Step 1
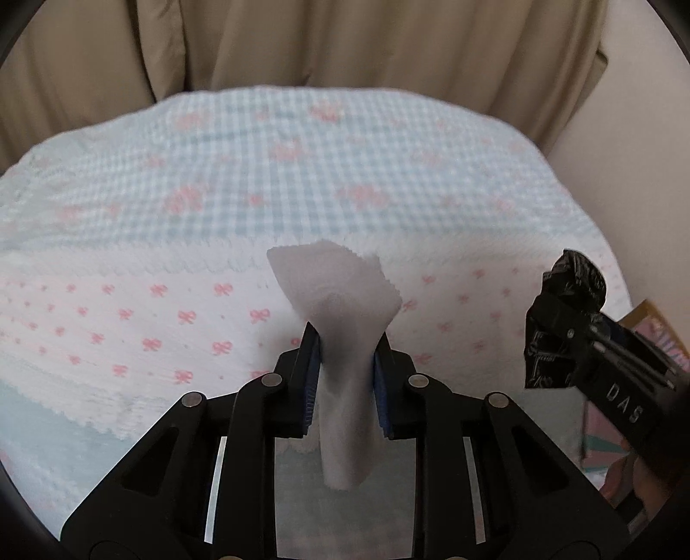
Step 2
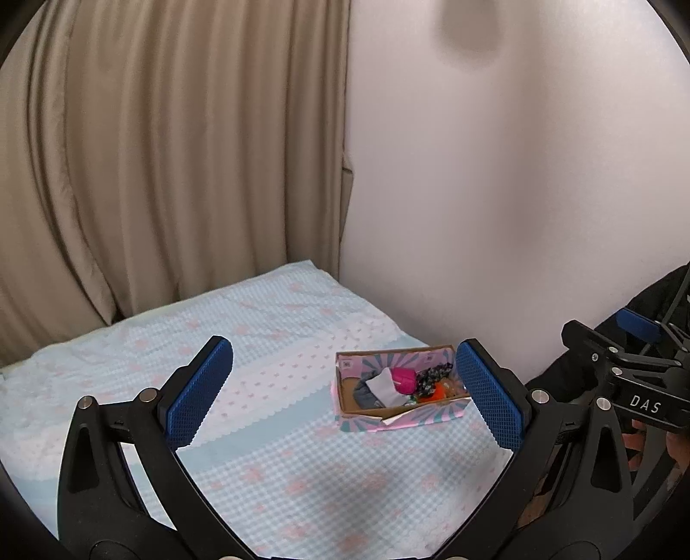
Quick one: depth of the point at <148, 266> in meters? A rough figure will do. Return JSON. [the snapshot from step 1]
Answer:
{"result_m": 0.19}
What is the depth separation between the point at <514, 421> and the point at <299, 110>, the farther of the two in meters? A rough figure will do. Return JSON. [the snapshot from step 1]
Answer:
{"result_m": 0.28}
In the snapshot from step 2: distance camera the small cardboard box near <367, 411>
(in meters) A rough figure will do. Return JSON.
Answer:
{"result_m": 0.50}
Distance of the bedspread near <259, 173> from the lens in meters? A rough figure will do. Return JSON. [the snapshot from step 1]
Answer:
{"result_m": 0.28}
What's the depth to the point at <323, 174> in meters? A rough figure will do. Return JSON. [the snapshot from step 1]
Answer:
{"result_m": 0.30}
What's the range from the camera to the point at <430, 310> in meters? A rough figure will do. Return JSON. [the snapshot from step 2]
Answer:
{"result_m": 0.88}
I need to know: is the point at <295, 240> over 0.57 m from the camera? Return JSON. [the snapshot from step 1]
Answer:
{"result": false}
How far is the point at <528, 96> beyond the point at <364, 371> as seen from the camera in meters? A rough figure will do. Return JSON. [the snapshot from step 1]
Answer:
{"result_m": 0.39}
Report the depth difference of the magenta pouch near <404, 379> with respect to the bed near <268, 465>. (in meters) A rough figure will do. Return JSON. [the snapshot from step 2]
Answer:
{"result_m": 0.14}
